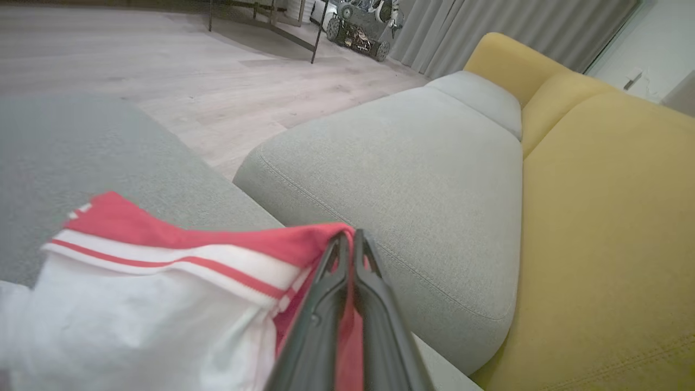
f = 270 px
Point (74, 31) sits 119cm from the camera.
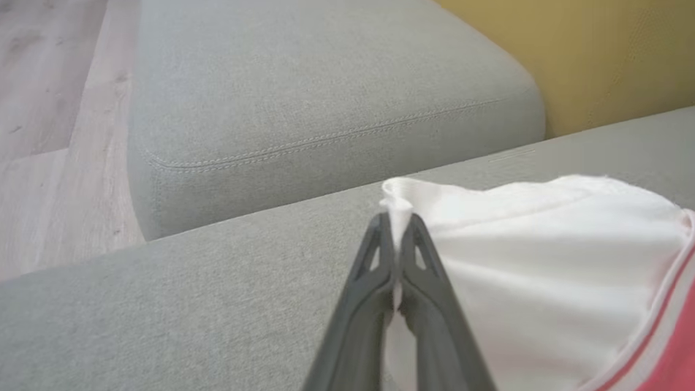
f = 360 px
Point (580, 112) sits 50cm from the camera.
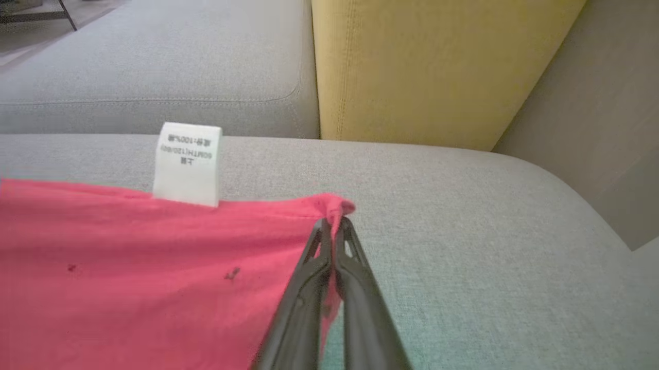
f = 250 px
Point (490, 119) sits 39cm from the camera.
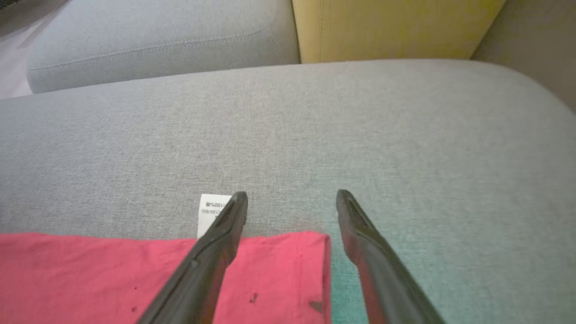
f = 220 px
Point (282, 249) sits 14cm from the camera.
